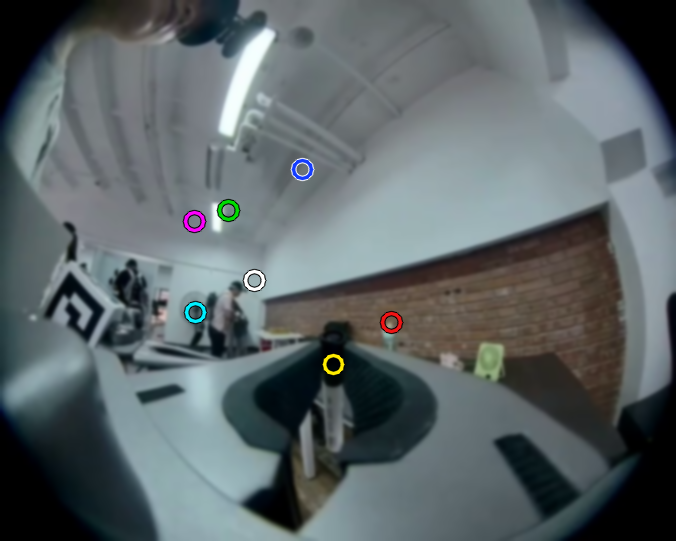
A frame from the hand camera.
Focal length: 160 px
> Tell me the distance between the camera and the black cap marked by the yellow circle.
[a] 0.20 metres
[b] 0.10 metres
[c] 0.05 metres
b
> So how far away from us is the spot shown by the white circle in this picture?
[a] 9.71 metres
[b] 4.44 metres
b
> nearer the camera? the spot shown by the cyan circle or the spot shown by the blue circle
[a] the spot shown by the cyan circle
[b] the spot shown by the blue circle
b
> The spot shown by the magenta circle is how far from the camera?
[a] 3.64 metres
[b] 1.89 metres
a
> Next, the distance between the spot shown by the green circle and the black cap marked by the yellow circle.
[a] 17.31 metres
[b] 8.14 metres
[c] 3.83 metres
c
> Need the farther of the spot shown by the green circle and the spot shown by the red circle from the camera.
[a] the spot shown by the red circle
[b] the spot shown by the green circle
b
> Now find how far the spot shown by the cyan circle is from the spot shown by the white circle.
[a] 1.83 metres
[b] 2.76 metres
a
